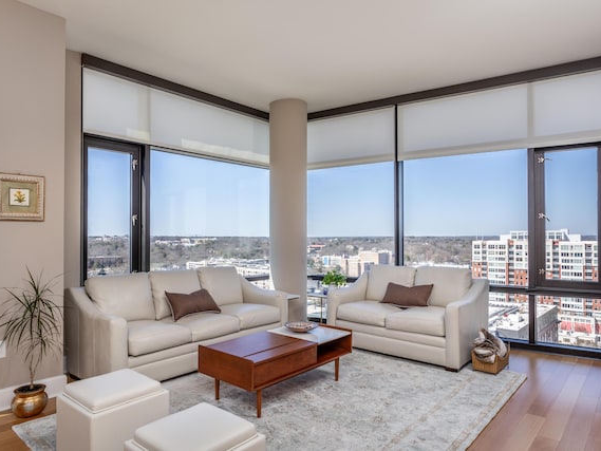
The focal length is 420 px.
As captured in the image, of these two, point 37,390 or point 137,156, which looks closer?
point 37,390

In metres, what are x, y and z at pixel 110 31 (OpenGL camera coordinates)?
(-1.71, 1.75, -3.74)

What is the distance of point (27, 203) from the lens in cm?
327

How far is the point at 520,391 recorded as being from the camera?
11.5 feet

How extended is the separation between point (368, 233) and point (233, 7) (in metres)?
3.49

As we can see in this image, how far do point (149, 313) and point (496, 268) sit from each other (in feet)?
12.8

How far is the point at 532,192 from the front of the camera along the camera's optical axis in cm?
479

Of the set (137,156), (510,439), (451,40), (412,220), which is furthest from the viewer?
(412,220)

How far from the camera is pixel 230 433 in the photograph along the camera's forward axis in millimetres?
1852

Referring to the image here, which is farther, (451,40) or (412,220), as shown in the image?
(412,220)

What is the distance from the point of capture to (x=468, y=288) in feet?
15.1

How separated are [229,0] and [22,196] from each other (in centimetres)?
223

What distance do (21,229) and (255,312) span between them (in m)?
2.28

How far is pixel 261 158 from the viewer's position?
6.25 m

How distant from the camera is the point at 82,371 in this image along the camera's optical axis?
3.53 m

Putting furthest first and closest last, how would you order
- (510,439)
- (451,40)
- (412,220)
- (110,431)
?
(412,220) > (451,40) > (510,439) > (110,431)

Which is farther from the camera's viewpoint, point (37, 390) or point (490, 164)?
point (490, 164)

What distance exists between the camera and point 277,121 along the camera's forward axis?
5.90 meters

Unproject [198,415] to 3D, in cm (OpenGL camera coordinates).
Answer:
(-49, -91, -201)

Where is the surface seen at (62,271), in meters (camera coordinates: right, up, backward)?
(-1.99, -0.39, -3.48)

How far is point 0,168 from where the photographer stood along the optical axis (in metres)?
3.13

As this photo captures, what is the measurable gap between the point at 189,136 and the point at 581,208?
4.52 metres

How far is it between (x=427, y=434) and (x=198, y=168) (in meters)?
3.99
